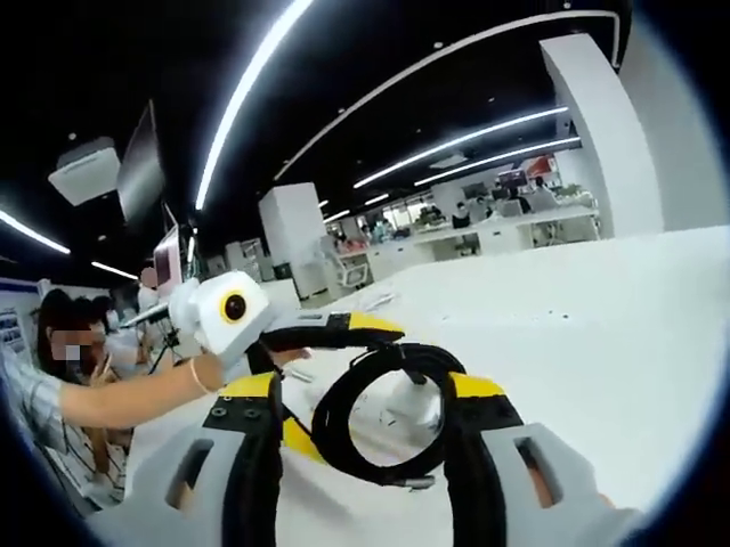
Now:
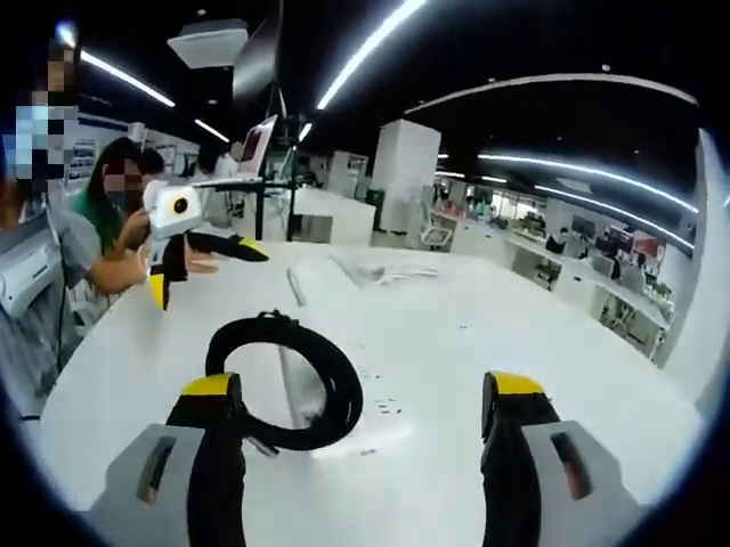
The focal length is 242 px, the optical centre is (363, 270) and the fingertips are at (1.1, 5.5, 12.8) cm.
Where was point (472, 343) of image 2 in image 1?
[464, 322]
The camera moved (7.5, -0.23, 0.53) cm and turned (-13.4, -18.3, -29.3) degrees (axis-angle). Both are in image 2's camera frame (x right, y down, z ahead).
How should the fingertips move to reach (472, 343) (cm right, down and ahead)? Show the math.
Same point in image 1: (464, 322)
Lens distortion: too large to triangulate
Depth ≈ 33.6 cm
Right of the camera ≈ 16.9 cm
Down from the camera ≈ 11.4 cm
Offset = (right, down, depth) - fingertips = (16.9, 11.4, 33.6) - (1.1, 5.5, 12.8) = (15.8, 5.9, 20.8) cm
Is that point where the fingertips would close? no
